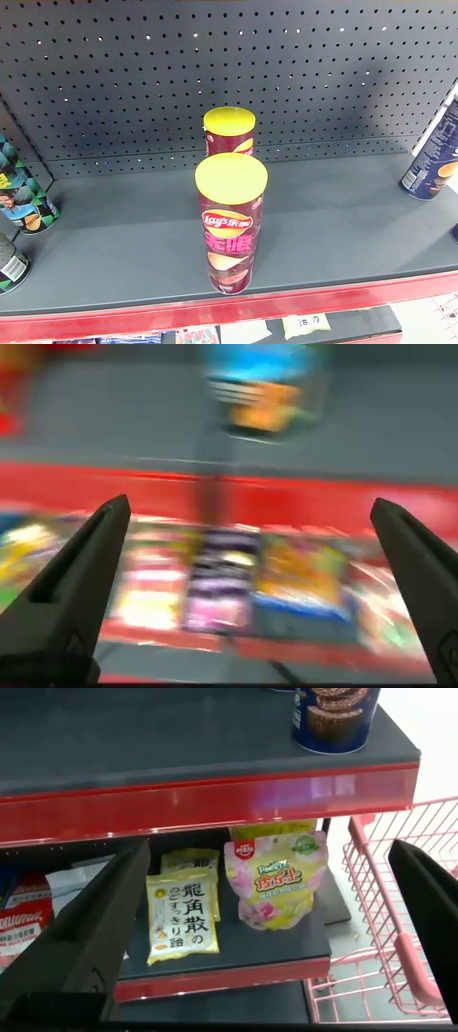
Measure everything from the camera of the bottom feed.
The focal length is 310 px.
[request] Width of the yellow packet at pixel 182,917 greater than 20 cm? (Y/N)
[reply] N.
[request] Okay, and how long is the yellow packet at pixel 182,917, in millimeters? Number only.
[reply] 172
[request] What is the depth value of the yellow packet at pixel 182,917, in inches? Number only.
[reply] 24.0
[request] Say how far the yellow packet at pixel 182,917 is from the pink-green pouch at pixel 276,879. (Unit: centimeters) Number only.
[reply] 20.7
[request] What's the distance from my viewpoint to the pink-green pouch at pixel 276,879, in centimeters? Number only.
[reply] 53.6
